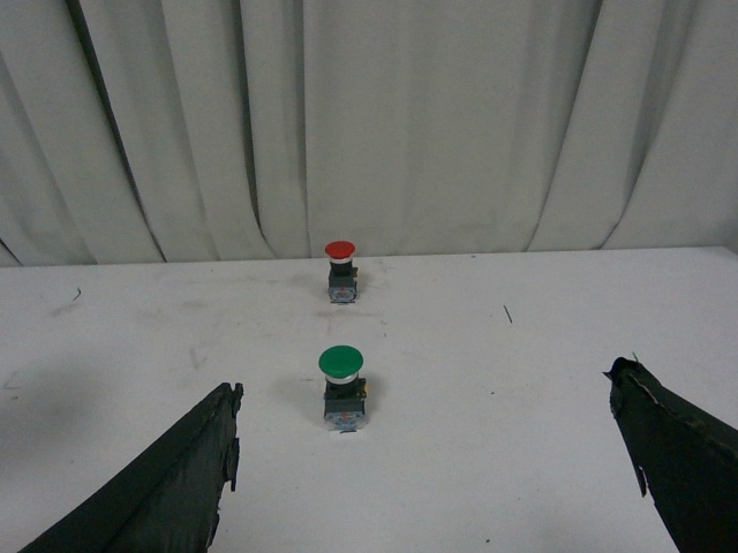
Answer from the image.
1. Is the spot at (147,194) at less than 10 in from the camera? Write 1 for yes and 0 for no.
0
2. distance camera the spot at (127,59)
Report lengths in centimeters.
52.6 cm
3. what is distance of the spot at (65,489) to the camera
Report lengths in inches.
14.9 in
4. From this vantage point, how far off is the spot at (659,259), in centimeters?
67.7 cm
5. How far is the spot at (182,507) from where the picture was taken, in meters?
0.076 m
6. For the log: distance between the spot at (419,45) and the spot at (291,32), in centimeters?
14.7 cm
